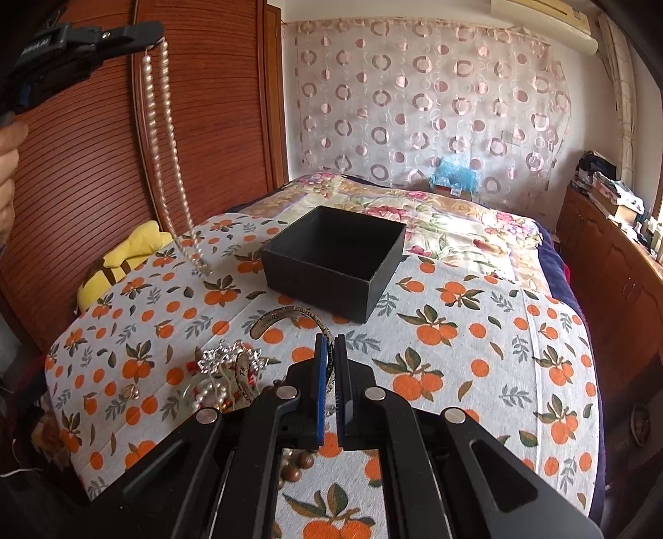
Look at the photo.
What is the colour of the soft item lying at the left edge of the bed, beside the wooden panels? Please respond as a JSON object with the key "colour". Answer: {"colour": "yellow"}
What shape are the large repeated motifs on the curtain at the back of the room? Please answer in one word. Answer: Circular
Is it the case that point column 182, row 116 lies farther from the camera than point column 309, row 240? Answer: Yes.
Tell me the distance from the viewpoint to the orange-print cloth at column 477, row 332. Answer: The camera is 23.7 centimetres from the orange-print cloth at column 477, row 332.
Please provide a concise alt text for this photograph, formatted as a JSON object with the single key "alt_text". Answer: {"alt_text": "A robotic gripper reaches over jewellery on a patterned cloth in a bedroom, while a second gripper holds up a strand of beads."}
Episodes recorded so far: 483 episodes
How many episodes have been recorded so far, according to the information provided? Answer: A total of 483 episodes have been recorded so far.
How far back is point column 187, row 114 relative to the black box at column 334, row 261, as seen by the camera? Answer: Approximately 39.5 centimetres.
